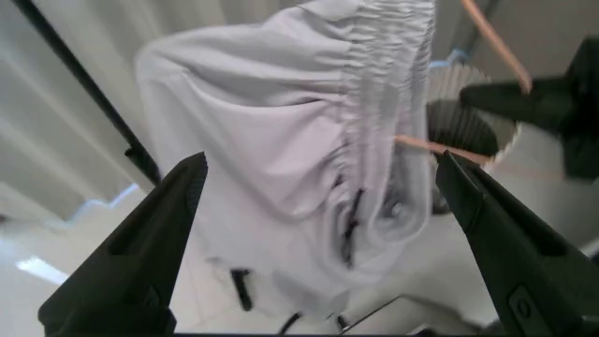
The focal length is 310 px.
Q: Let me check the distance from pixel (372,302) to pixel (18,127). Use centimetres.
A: 145.6
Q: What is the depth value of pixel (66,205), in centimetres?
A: 144.7
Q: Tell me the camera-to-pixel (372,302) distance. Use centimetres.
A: 114.6
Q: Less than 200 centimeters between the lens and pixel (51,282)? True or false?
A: True
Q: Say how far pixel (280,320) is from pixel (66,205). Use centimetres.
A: 115.6
